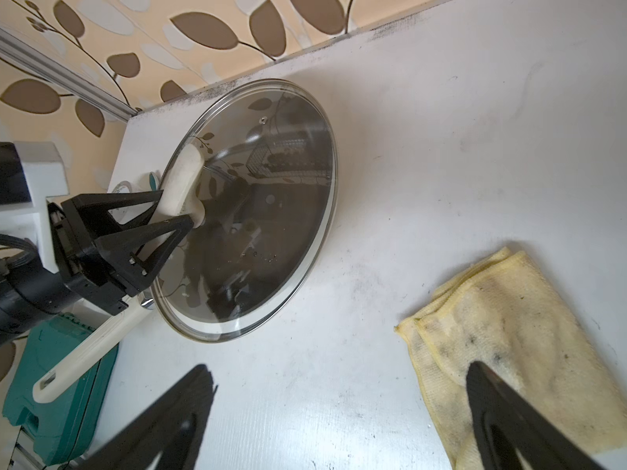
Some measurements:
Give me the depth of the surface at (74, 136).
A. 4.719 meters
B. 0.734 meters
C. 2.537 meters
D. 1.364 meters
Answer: B
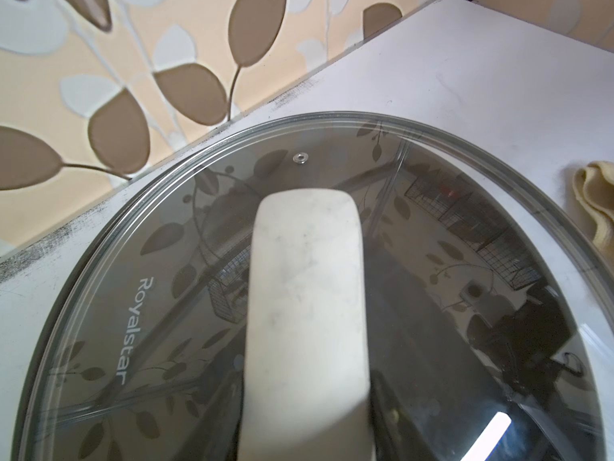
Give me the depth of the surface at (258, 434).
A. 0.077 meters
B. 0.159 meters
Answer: A
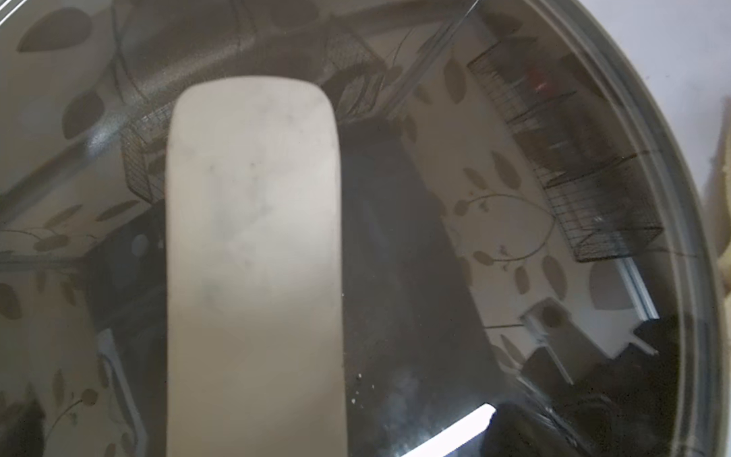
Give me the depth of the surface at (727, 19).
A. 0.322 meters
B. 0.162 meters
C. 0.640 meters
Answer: A
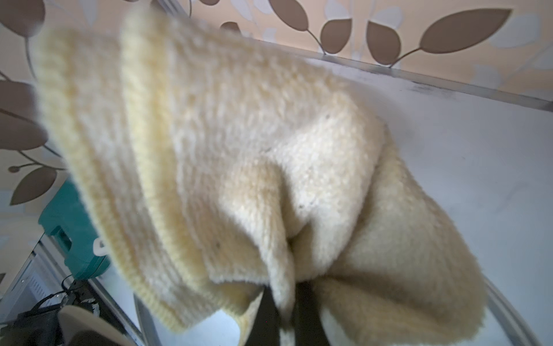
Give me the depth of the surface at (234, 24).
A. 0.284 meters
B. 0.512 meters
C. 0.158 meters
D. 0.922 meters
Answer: B
